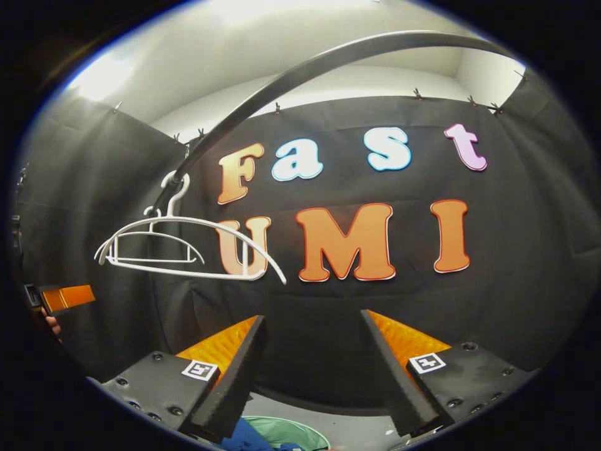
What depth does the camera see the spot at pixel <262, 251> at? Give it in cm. 29.4
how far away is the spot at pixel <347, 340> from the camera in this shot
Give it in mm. 679
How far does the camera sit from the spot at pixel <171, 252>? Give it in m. 1.002
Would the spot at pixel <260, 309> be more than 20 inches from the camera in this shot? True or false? True
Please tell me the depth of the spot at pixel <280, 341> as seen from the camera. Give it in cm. 78.7
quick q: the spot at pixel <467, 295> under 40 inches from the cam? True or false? True
